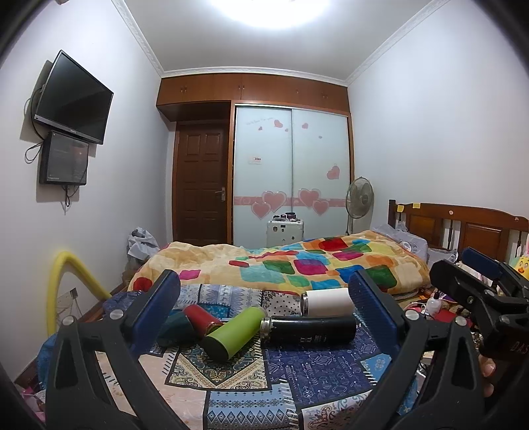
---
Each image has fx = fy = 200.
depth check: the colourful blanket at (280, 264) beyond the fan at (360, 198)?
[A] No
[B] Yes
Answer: [A]
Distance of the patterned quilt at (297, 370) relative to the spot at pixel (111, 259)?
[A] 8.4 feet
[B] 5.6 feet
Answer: [B]
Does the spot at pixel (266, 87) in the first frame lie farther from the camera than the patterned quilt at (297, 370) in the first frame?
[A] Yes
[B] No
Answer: [A]
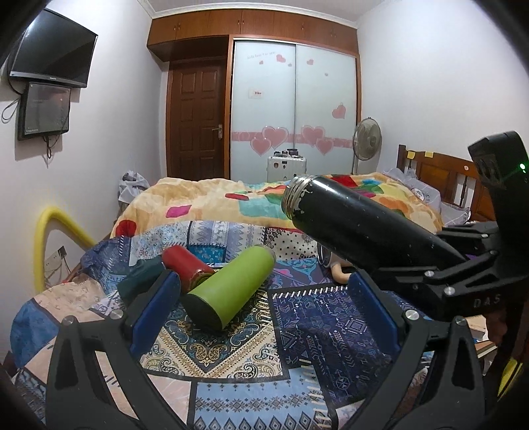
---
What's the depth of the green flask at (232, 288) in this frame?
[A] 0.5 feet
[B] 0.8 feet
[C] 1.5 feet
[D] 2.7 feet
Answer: [B]
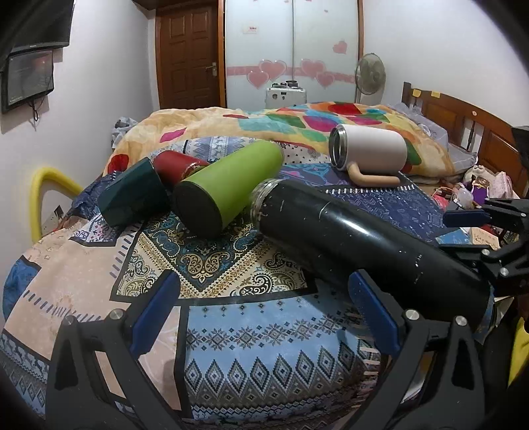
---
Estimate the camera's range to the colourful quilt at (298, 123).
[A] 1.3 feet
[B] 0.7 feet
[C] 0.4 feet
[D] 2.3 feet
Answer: [D]
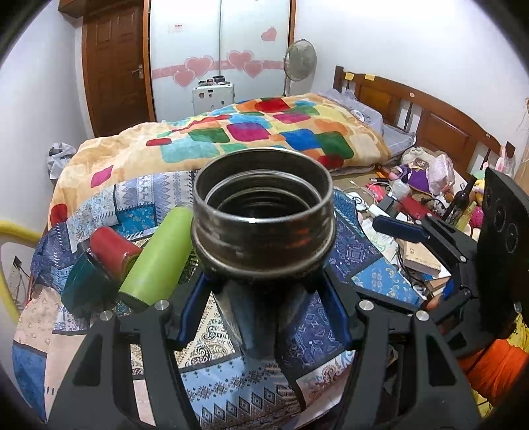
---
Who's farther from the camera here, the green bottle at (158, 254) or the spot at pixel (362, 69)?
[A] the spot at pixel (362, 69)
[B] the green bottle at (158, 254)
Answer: [A]
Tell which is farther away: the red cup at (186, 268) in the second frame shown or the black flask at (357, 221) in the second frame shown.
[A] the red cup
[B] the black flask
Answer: [A]
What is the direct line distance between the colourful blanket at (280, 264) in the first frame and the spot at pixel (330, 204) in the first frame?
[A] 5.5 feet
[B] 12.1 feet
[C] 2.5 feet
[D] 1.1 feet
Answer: [A]
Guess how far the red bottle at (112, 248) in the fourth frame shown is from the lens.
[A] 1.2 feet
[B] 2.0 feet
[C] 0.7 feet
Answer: [C]
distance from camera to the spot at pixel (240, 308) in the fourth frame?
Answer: 0.3 feet.
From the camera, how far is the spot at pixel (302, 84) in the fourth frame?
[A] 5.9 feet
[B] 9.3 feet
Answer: [A]
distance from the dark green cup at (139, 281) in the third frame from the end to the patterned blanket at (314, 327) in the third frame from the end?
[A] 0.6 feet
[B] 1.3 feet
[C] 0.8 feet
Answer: [C]
